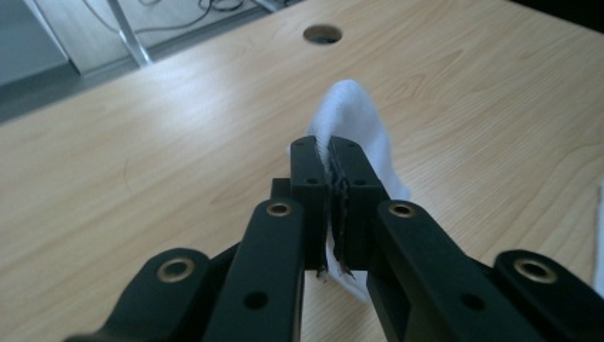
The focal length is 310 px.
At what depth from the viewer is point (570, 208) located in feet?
0.752

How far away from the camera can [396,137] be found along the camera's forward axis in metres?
0.278

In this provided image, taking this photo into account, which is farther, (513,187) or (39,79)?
(39,79)

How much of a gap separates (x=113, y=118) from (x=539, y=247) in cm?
37.6

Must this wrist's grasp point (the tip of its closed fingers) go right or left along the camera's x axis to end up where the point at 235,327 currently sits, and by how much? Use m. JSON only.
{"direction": "left", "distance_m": 0.020}

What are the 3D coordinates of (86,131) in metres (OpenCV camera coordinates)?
(-0.206, -0.038, 0.292)

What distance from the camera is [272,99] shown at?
314mm

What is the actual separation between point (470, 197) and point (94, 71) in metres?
1.668

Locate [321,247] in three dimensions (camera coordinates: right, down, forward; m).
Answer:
(0.005, 0.022, 0.088)

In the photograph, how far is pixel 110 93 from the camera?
32.7 cm

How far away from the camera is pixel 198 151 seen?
0.899ft

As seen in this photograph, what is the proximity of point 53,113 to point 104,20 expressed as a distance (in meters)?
1.366

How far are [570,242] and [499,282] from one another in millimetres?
215

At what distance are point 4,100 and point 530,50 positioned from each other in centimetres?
175.7

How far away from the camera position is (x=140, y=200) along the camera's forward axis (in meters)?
0.245

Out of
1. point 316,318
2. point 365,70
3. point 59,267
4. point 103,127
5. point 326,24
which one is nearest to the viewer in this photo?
point 316,318

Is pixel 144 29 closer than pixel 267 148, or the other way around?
pixel 267 148

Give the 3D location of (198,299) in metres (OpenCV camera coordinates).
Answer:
(-0.019, 0.024, 0.057)

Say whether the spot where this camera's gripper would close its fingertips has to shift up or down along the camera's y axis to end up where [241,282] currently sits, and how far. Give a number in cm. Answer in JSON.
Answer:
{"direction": "down", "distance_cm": 1.8}

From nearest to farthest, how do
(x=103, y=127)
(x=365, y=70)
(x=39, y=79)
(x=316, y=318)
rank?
(x=316, y=318) → (x=103, y=127) → (x=365, y=70) → (x=39, y=79)

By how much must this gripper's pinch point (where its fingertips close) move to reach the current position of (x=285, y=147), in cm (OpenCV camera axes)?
(-2.4, -2.3, 16.2)

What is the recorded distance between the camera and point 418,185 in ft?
0.804

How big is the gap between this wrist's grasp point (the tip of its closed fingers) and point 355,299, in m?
0.117

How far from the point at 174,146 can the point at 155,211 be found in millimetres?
68

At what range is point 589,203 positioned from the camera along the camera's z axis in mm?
232

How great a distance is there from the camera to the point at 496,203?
9.20 inches

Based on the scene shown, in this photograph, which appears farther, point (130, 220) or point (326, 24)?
point (326, 24)
